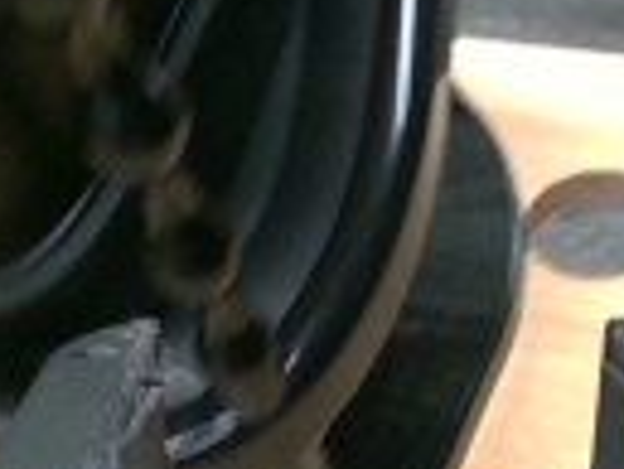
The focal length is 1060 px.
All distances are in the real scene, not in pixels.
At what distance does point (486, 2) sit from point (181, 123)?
148.2cm

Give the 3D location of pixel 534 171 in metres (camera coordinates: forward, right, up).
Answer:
(0.380, 0.079, 0.022)

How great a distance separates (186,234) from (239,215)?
2.22 inches

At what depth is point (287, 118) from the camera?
0.225 m

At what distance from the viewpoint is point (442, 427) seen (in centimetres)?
30.0

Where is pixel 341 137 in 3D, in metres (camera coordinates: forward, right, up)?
(0.215, 0.006, 0.019)

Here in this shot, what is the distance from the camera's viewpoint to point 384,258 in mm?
204

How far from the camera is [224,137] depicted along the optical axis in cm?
22.0

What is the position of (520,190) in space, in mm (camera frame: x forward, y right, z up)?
(375, 73, 15)

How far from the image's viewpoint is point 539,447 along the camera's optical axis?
30.1 cm

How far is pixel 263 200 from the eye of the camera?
222 millimetres

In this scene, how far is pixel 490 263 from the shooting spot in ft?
1.109

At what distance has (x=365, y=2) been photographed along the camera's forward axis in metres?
0.222

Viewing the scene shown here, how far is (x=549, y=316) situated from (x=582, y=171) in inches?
2.61

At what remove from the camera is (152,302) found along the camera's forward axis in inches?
8.28
